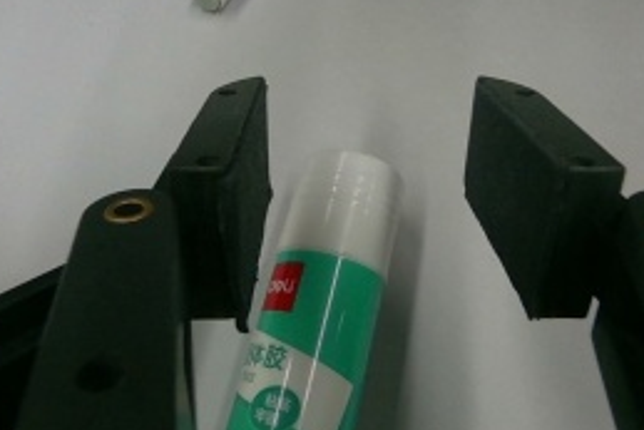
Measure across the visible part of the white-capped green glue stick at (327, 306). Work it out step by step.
Actual span ~ 2.3 cm
Edges: (267, 292), (373, 318)
Span in the image = sqrt((373 - 267)**2 + (318 - 292)**2) = 109 px
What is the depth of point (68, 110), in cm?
16.3
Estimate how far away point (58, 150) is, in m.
0.157
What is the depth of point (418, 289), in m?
0.135
